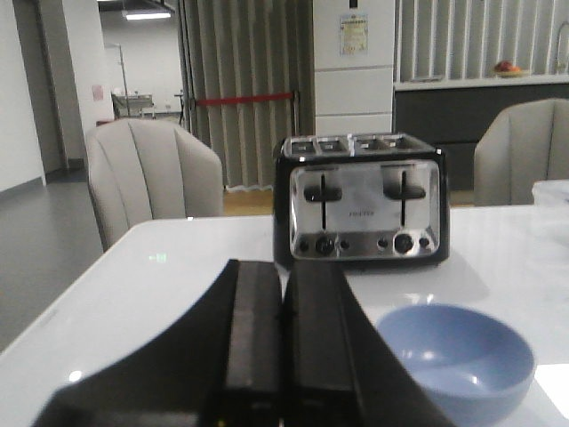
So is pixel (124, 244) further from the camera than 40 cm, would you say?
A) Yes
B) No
A
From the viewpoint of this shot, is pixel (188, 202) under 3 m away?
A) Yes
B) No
A
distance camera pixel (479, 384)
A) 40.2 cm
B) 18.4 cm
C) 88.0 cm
A
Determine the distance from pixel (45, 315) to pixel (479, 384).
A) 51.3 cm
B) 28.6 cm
A
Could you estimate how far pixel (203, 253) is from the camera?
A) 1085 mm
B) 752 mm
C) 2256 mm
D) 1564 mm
B
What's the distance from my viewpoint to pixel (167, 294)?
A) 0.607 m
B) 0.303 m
A
